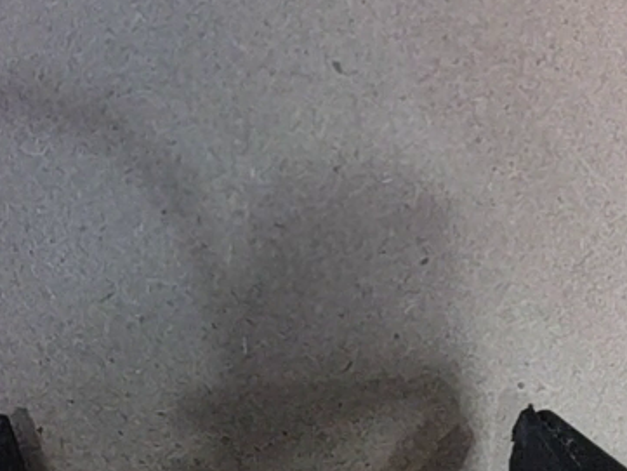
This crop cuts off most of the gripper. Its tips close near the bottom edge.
(1) Homework: given the wrist camera view, must the robot's hand move up or down to point directly at the backing board @ (254, 84)?
Solution: up
(2) How far left or right of the fingertips is the backing board @ (254, 84)? (Unit: m)
Solution: left 0.001
(3) If the hand keeps moving straight where it points, how far until the fingertips are level with the backing board @ (254, 84)? (Unit: m) Digits only.
Solution: 0.046
